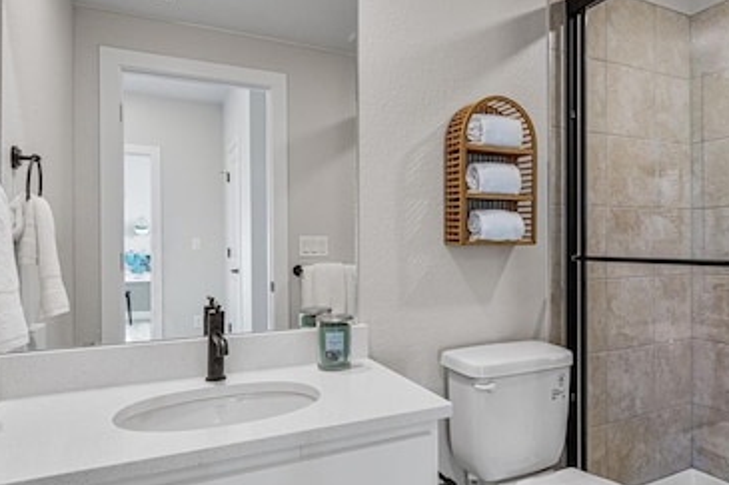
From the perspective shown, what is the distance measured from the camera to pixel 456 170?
5.96 feet

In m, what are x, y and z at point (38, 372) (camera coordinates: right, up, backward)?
(-0.76, -0.31, -1.45)

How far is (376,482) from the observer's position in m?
1.15

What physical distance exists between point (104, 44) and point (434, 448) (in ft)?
4.26

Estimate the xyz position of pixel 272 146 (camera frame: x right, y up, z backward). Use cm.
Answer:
(-25, 28, -168)

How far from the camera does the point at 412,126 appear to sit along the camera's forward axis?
1.83 meters

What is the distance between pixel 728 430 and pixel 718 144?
1.00 m

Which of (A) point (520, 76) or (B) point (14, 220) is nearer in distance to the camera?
(B) point (14, 220)

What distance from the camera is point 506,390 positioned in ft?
5.52

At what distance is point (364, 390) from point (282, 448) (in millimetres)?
333

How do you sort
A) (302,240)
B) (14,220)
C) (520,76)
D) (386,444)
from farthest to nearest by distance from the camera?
(520,76) > (302,240) > (14,220) > (386,444)

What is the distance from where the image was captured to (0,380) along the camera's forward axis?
1.42 meters

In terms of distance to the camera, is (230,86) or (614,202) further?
(614,202)

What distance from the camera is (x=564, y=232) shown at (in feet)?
6.71

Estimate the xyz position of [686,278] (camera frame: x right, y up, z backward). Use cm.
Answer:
(117, -13, -183)

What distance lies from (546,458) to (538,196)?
934 millimetres

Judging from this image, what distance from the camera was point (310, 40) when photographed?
172cm

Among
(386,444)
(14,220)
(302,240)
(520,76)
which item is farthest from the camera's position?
(520,76)

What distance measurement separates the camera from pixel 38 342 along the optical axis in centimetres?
145

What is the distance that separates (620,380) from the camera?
1984 mm

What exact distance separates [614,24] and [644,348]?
48.8 inches

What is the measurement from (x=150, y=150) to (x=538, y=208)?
4.25 feet
